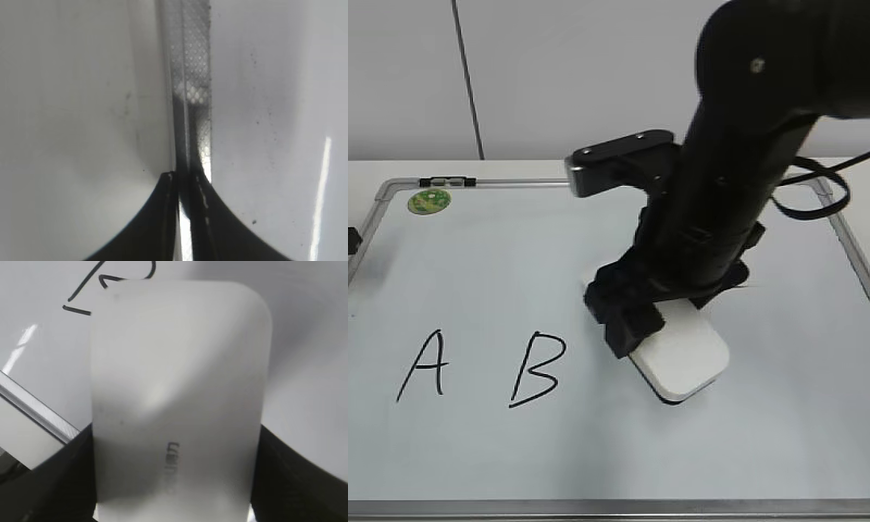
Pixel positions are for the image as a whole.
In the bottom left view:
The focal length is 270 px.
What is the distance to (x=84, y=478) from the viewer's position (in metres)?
0.089

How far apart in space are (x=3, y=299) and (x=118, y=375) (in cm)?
22.4

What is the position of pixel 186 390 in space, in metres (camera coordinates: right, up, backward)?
(0.004, -0.003, -0.088)

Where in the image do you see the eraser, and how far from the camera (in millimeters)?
(179,397), 88 millimeters

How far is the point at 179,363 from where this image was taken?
0.283 feet

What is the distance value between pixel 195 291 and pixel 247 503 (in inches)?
3.20

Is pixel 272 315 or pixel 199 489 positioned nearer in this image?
pixel 199 489

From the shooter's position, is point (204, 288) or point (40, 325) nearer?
point (204, 288)

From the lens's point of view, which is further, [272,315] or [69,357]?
[69,357]

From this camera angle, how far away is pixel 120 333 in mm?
87

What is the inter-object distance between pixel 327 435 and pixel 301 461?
0.543ft

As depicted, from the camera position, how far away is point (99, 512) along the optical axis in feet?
0.330

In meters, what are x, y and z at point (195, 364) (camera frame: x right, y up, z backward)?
(0.007, 0.005, -0.086)

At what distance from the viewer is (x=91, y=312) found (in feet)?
0.778

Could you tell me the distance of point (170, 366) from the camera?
8.7 cm

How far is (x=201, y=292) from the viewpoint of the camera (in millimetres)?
85

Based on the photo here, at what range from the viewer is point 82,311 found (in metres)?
0.239

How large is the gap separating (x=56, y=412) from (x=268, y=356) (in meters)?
0.202
